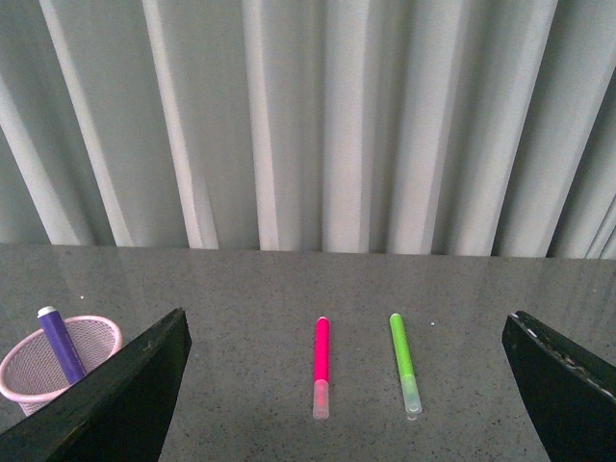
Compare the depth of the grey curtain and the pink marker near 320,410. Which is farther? the grey curtain
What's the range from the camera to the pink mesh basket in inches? 13.0 in
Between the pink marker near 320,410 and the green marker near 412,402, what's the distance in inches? 3.6 in
